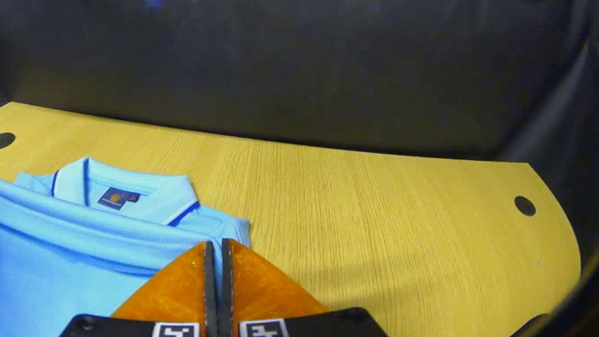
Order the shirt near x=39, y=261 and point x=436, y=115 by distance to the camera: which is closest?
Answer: The shirt near x=39, y=261 is closer.
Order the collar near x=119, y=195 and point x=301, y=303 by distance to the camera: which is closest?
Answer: Point x=301, y=303 is closer.
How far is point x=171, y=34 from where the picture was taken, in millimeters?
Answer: Looks like 301 millimeters.
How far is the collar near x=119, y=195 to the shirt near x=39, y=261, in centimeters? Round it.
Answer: roughly 13 centimeters
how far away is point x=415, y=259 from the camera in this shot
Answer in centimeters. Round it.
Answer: 29 centimeters.
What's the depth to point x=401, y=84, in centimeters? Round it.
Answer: Looks like 39 centimeters.
